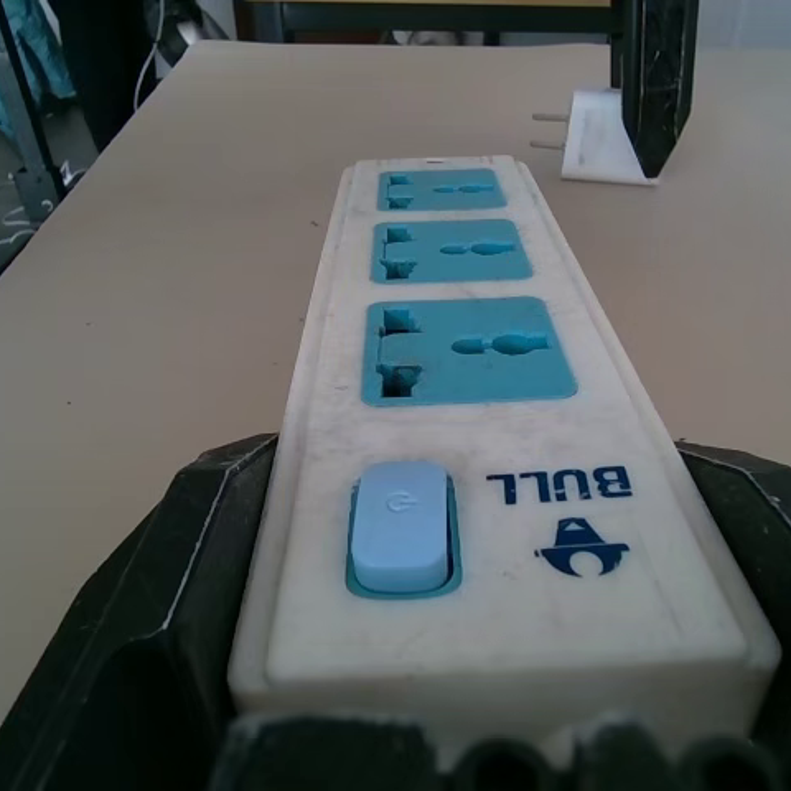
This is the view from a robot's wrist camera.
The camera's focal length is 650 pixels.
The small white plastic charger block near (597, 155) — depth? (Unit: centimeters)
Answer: The small white plastic charger block near (597, 155) has a depth from the camera of 27.7 cm.
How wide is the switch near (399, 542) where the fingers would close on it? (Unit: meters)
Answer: The switch near (399, 542) is roughly 0.011 m across.
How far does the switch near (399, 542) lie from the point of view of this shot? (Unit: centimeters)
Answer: Seen from the camera, the switch near (399, 542) lies at a depth of 7.0 cm.
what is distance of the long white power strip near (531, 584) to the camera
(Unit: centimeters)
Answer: The long white power strip near (531, 584) has a depth from the camera of 6.9 cm.
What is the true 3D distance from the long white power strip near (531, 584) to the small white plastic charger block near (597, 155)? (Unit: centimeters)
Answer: A string stretched from the long white power strip near (531, 584) to the small white plastic charger block near (597, 155) would measure 25.0 cm.
